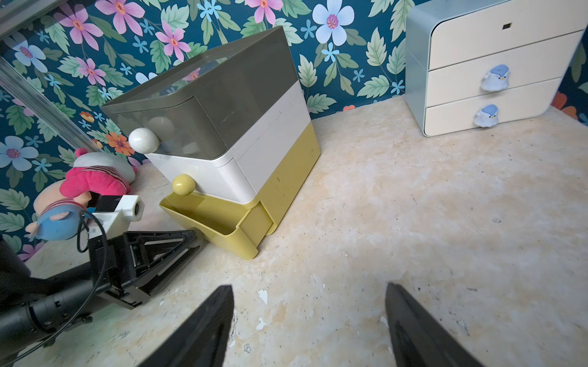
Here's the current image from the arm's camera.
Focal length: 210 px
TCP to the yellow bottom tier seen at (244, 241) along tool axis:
0.15 meters
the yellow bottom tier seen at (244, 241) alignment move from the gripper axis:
left: 0.08 meters and down: 0.11 meters
